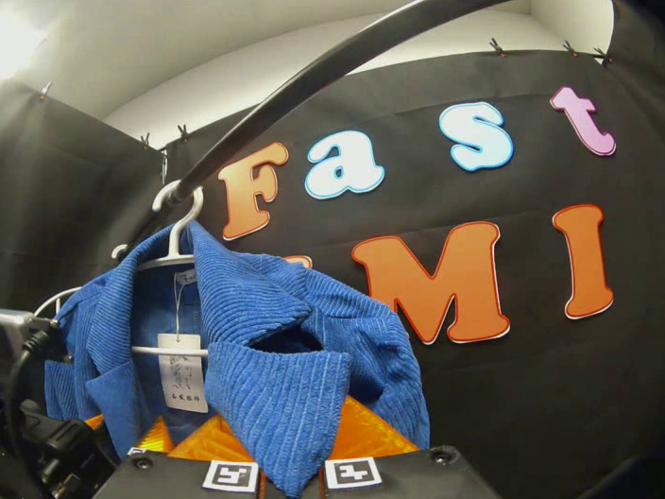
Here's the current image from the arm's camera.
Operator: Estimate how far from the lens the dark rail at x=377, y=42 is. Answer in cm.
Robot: 12.4 centimeters or so.
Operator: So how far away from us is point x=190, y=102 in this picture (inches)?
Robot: It's 64.9 inches away.
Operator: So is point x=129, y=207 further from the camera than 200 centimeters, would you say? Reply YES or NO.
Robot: NO
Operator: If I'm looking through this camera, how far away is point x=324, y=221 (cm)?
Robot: Roughly 85.2 centimeters from the viewpoint.
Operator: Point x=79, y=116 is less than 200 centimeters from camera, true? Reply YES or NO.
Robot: YES
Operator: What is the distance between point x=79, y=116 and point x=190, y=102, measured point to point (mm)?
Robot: I get 1027 millimeters.
